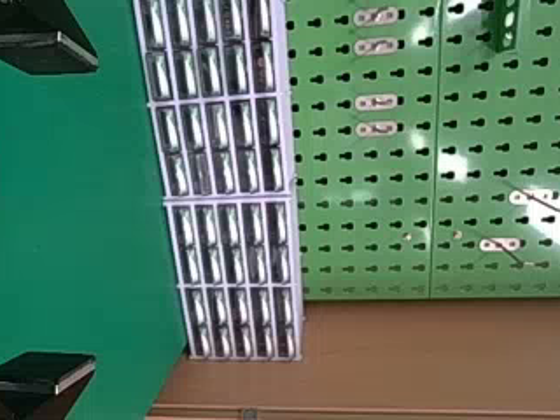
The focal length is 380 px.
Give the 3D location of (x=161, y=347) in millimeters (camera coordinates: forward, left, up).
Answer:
(638, 201, -234)

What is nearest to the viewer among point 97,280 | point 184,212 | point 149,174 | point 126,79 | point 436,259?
point 97,280

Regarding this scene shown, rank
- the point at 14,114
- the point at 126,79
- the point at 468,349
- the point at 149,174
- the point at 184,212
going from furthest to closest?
1. the point at 468,349
2. the point at 184,212
3. the point at 149,174
4. the point at 126,79
5. the point at 14,114

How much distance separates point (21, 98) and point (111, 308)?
0.900ft

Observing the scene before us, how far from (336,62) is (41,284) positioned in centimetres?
59.5

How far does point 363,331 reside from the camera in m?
0.794

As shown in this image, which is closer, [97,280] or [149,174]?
[97,280]

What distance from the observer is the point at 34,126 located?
0.378m

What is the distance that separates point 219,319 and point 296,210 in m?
0.263

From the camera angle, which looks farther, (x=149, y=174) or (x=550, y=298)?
(x=550, y=298)

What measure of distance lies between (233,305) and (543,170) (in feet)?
2.116

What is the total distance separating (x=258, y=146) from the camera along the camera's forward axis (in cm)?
61.7

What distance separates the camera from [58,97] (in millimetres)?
414

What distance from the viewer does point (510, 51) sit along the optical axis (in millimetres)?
665

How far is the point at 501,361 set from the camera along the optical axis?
0.690 meters

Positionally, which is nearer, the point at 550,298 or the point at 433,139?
the point at 433,139

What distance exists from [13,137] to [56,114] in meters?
0.069

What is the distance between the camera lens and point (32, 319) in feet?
1.192

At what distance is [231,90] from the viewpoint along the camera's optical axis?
0.597 m

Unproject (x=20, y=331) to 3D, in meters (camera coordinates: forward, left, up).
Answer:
(0.349, 0.243, -0.114)

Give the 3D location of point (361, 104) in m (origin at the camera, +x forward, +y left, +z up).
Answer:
(0.724, -0.155, 0.202)

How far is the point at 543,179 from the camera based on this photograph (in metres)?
0.721

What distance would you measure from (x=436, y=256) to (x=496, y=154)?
23.2 centimetres
